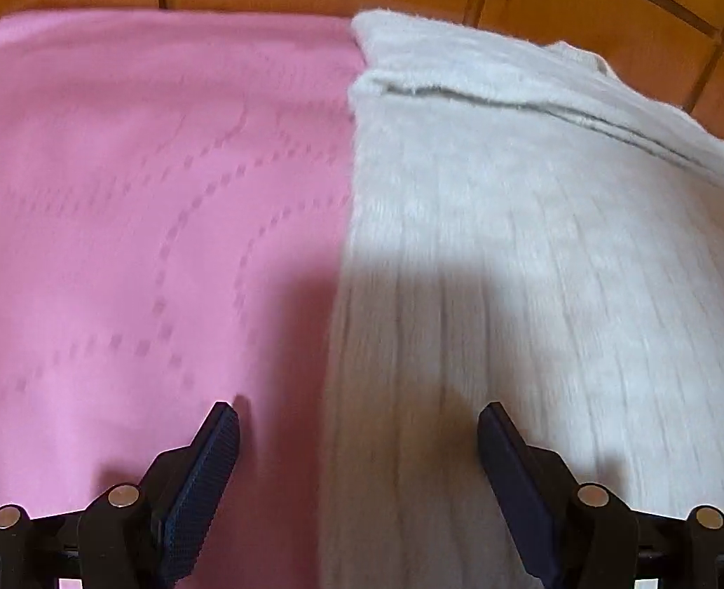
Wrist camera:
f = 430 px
### Which of the spot at pixel 183,53 and the spot at pixel 123,390 is the camera farther from? Answer in a sentence.
The spot at pixel 183,53 is the more distant one.

### how about the spot at pixel 186,19, is it farther than 20 centimeters from the camera
Reply YES or NO.
YES

### Distance between the spot at pixel 668,17 and the spot at pixel 78,201 please
No need to be exact. Tell me briefly.
Looks like 70 centimeters.

### Work out how far the spot at pixel 668,17 is from the camera's viewpoint. No need to be exact. Tell me briefly.
Somewhere near 40 centimeters.

### depth of the spot at pixel 78,201
No need to be exact. Tell me briefly.
Close to 18 centimeters.

### How far apart, point to point, are the spot at pixel 123,390 and the spot at pixel 491,25? No need to be exact. Answer in a sentence.
It comes to 56 centimeters.

### So how far away from us is the spot at pixel 491,25 in this picture? No need to be exact. Answer in a sentence.
That's 46 centimeters.

### Tell me how far into the scene the spot at pixel 172,283 sits, measured from the camera. No need to be exact. Tell me briefly.
Roughly 16 centimeters from the viewpoint.

